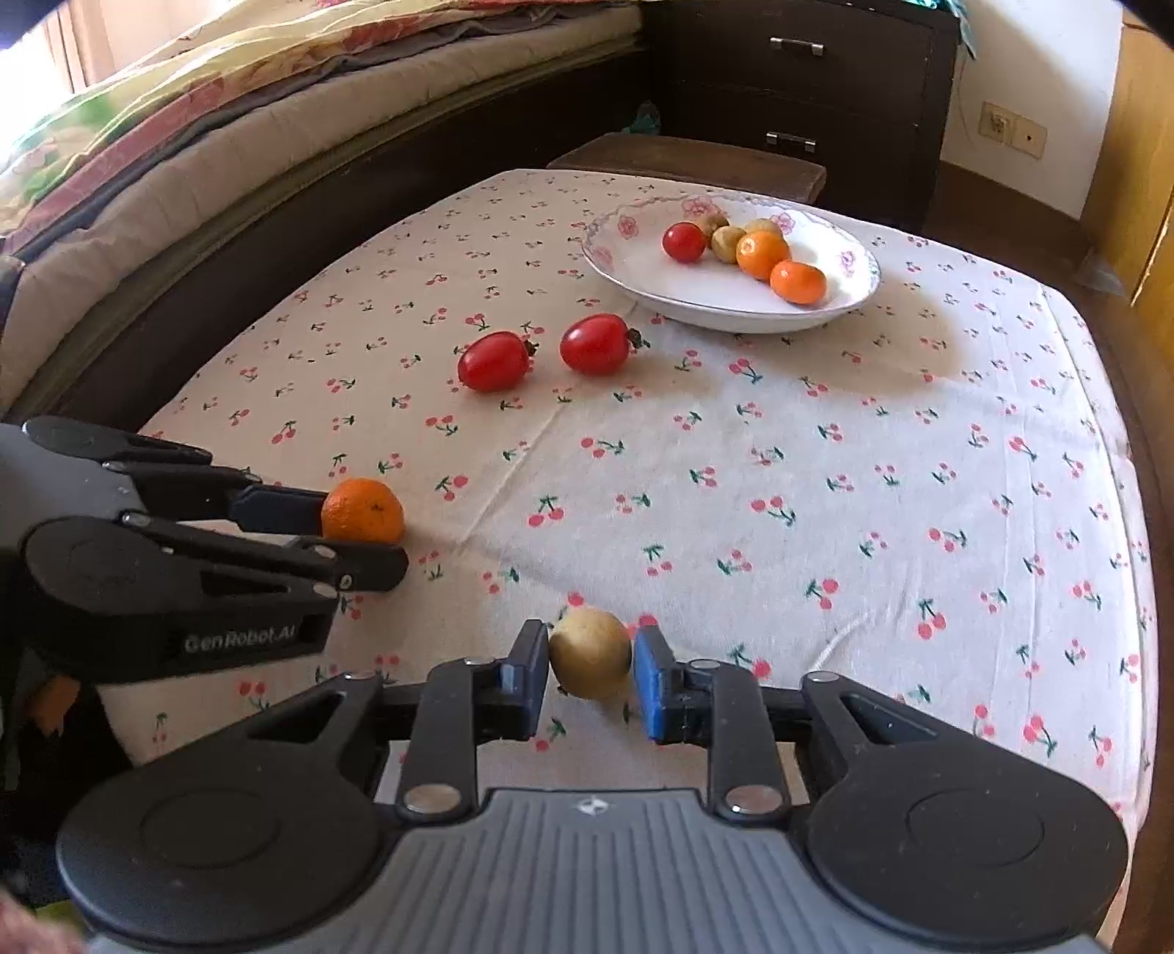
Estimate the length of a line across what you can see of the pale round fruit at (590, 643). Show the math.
Physical size: about 2.4 cm
Opposite edges: (590, 607), (590, 698)
Size in pixels = 698 - 607 = 91 px
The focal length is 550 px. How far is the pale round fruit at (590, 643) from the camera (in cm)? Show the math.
Distance from the camera = focal length * physical size / size in pixels = 550 * 2.4 / 91 = 14.5 cm
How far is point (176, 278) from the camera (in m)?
0.30
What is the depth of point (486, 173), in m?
0.55
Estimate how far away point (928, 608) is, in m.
0.18
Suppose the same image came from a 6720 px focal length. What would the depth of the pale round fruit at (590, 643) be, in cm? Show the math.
Distance from the camera = focal length * physical size / size in pixels = 6720 * 2.4 / 91 = 177.2 cm
